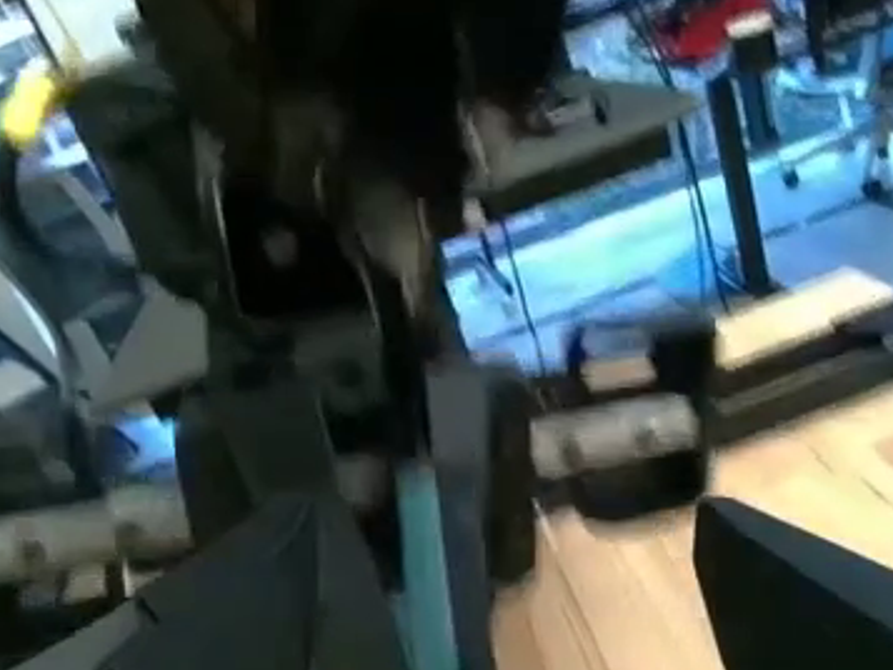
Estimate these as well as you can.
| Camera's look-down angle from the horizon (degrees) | 24 |
